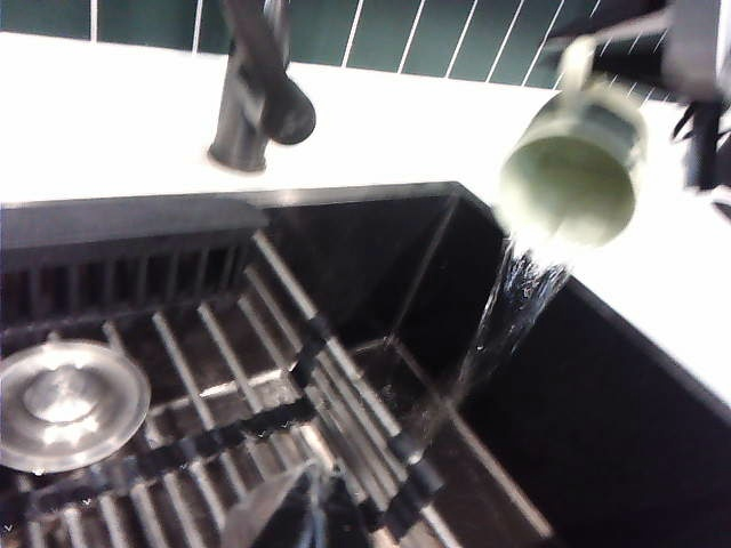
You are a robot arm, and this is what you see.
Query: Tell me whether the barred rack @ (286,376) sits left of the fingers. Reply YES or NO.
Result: YES.
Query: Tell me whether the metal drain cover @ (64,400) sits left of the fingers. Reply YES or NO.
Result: YES.
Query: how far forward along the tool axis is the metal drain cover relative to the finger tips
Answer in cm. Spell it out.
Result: Fifteen centimetres.
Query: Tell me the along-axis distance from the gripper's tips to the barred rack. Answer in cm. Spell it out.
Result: Twenty-two centimetres.
